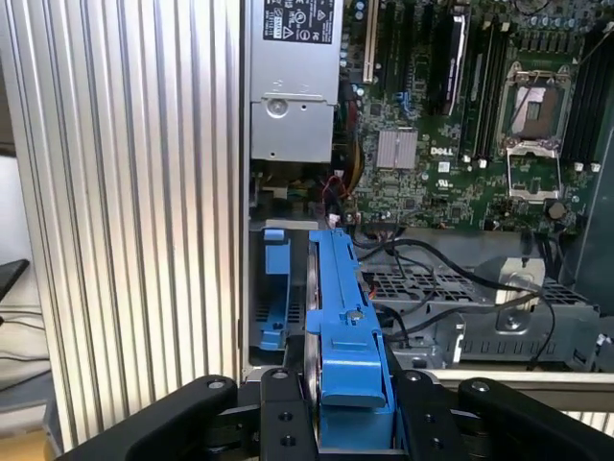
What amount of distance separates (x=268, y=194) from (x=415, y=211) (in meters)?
0.215

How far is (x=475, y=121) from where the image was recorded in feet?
1.466

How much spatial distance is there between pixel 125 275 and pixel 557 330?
548mm

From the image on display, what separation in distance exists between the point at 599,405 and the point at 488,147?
0.289 metres

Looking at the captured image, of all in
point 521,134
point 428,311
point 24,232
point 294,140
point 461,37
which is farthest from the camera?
point 24,232

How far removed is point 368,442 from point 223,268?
44.7 cm

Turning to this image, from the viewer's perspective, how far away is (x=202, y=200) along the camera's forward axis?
0.505 meters

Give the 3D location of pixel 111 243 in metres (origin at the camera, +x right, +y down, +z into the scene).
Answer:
(-0.265, 0.010, 0.515)

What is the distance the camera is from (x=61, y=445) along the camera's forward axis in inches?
25.28

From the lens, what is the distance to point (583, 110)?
448 mm

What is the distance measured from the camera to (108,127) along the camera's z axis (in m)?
0.474

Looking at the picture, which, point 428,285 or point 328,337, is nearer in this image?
point 328,337

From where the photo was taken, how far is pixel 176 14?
439 mm

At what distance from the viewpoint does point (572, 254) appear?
1.644 ft

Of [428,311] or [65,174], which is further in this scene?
[65,174]

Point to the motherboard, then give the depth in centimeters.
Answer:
(451, 144), 45.5 centimeters

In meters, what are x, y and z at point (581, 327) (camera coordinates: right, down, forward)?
(0.305, 0.101, 0.416)

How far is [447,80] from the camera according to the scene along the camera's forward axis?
36.8 centimetres
